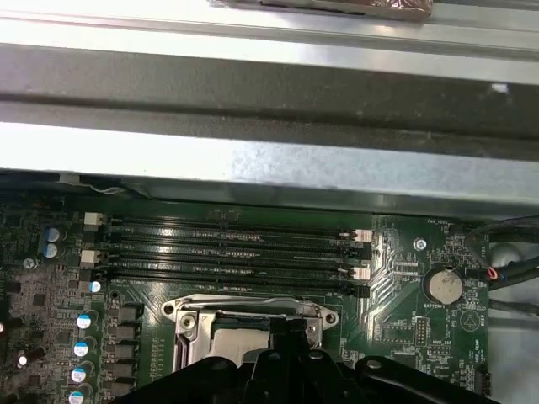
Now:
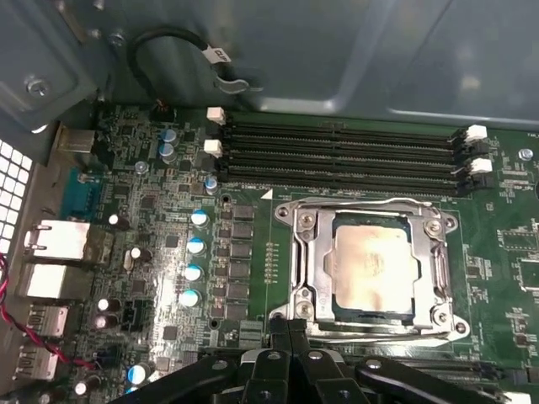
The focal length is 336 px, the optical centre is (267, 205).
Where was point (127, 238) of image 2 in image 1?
[21, 335]
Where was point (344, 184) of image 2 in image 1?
[229, 281]
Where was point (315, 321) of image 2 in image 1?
out of view
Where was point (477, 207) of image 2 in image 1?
[360, 301]
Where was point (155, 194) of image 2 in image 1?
[46, 291]
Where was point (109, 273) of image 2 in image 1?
[6, 369]
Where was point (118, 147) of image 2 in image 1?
[6, 240]
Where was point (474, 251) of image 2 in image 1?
[351, 345]
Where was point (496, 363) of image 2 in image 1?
out of view
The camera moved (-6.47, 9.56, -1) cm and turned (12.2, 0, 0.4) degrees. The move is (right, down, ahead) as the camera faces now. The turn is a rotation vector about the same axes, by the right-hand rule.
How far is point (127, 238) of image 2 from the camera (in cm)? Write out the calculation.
Same point in image 1: (21, 335)
Lens distortion: small
Corrected for the turn = (21, 335) rotated by (-12.2, 0, -0.4) degrees = (-7, 428)
Shift in y = 428 - 238 = 190 px
Pixels from centre = 428 - 205 = 223 px
Depth = (focal length * move down - pixels from centre * move ahead) / shift = (336 * 9.56 - 223 * (-1)) / 190 = (3212.16 - (-223)) / 190 = 3435.16 / 190 = 18.1 cm
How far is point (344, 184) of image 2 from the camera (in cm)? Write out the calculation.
Same point in image 1: (229, 281)
Lens distortion: small
Corrected for the turn = (229, 281) rotated by (-12.2, 0, -0.4) degrees = (227, 362)
Shift in y = 362 - 184 = 178 px
Pixels from centre = 362 - 205 = 157 px
Depth = (focal length * move down - pixels from centre * move ahead) / shift = (336 * 9.56 - 157 * (-1)) / 178 = (3212.16 - (-157)) / 178 = 3369.16 / 178 = 18.9 cm
